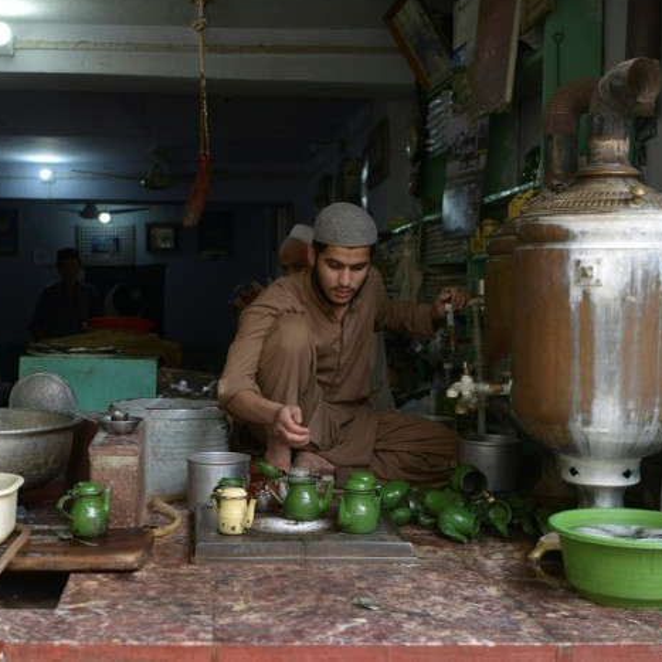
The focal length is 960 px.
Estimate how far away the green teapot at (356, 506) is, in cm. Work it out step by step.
Opposite edges: (358, 471), (358, 534)
Real span ≈ 20.4 cm
Span in pixels = 534 - 471 = 63 px
Distance = focal length · real span / span in pixels = 960 · 20.4 / 63 = 310.9 cm
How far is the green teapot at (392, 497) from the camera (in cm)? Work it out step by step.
Opposite edges: (378, 490), (410, 490)
Real span ≈ 11.8 cm
Span in pixels = 410 - 378 = 32 px
Distance = focal length · real span / span in pixels = 960 · 11.8 / 32 = 354.0 cm
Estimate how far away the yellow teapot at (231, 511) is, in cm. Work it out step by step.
Opposite edges: (234, 486), (234, 535)
Real span ≈ 16.0 cm
Span in pixels = 535 - 486 = 49 px
Distance = focal length · real span / span in pixels = 960 · 16.0 / 49 = 313.5 cm
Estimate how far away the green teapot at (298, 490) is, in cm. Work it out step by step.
Opposite edges: (264, 486), (334, 486)
Real span ≈ 23.8 cm
Span in pixels = 334 - 264 = 70 px
Distance = focal length · real span / span in pixels = 960 · 23.8 / 70 = 326.4 cm
